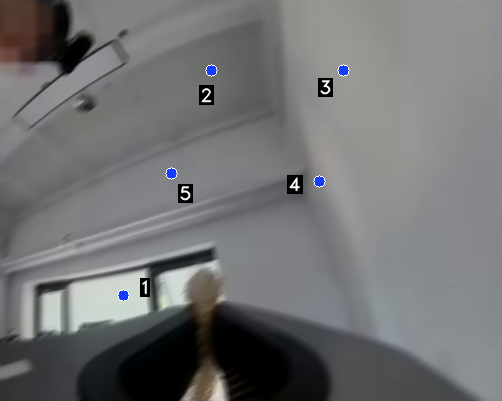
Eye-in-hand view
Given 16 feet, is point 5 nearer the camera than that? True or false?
true
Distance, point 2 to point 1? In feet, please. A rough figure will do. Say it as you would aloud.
ten feet
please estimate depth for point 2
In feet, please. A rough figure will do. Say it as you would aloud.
six feet
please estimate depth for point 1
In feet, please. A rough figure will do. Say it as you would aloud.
seven feet
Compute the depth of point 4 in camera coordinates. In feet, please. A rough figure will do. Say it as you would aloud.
five feet
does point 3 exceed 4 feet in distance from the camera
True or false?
false
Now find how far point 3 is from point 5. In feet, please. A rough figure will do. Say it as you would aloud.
seven feet
